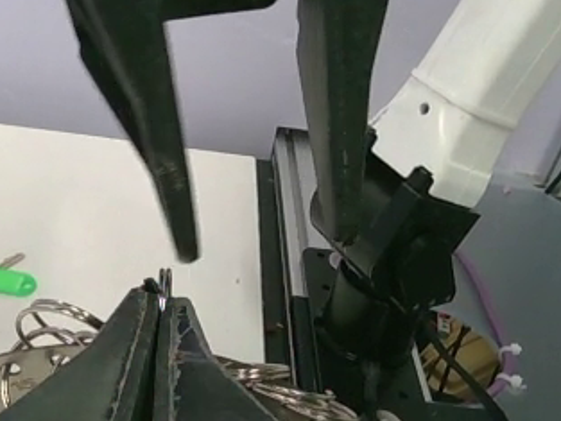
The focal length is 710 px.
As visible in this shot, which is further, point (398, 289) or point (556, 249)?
point (556, 249)

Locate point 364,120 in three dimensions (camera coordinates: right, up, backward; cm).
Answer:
(1.9, 2.0, -16.7)

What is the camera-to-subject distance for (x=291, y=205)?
650 mm

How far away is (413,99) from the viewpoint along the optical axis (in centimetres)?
41.1

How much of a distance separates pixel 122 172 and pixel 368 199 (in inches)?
11.61

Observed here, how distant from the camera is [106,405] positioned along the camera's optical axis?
0.274ft

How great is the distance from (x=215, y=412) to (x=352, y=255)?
0.35 metres

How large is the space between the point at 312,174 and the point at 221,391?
0.62 meters

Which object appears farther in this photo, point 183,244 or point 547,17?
point 547,17

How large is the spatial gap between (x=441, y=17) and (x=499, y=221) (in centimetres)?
20.0

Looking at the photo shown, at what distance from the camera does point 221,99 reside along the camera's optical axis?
72.7 cm

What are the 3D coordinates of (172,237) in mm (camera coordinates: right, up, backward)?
(-26, -7, -168)

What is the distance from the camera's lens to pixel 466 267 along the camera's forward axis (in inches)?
24.52

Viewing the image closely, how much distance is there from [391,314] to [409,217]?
0.09m

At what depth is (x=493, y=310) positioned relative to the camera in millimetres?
582

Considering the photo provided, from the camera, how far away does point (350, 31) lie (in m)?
0.16

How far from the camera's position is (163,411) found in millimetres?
83

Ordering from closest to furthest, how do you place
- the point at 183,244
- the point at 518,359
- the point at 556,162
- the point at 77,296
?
the point at 183,244
the point at 77,296
the point at 518,359
the point at 556,162

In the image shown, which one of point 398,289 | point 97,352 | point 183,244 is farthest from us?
point 398,289

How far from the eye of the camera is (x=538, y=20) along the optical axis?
0.38m

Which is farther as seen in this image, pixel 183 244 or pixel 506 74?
pixel 506 74

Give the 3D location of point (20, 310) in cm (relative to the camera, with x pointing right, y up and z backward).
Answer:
(-17.9, -6.9, -46.7)

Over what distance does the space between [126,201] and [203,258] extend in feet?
0.31
